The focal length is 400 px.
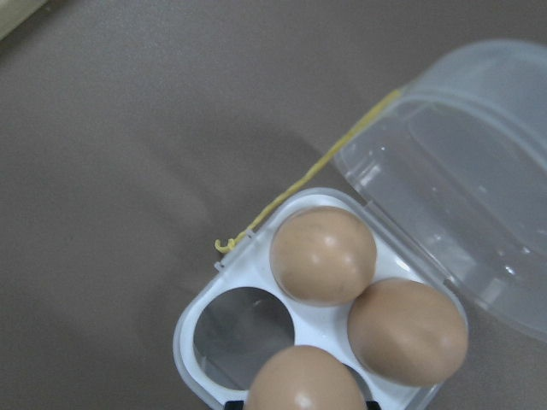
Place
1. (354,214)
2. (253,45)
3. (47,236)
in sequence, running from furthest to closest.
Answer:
1. (253,45)
2. (47,236)
3. (354,214)

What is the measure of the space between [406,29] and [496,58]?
0.056m

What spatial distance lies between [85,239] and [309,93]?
135 mm

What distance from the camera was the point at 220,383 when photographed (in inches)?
7.27

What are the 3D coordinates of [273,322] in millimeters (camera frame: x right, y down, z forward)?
(0, 56, 193)

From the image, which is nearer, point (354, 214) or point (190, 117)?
point (354, 214)

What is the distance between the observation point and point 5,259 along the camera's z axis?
185mm

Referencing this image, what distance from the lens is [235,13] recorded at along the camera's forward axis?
0.212 m

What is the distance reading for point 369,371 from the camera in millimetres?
168

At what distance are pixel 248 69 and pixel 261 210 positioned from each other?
0.075m

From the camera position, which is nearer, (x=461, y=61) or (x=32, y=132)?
(x=32, y=132)

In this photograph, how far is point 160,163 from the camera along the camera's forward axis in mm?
198

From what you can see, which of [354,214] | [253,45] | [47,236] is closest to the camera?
[354,214]

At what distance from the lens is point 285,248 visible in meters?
0.157

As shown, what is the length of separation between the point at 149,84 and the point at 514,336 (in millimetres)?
234

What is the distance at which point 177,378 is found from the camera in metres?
0.189

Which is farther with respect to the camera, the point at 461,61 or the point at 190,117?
the point at 461,61

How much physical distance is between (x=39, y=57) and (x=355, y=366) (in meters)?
0.209

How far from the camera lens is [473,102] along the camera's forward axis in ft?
0.726

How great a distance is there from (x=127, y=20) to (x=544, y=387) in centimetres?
29.5

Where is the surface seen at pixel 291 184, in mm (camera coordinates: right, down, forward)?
(9, -12, 206)

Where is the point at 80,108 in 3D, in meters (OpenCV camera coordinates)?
(-0.095, -0.049, 0.196)

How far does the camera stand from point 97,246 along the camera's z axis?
191 mm
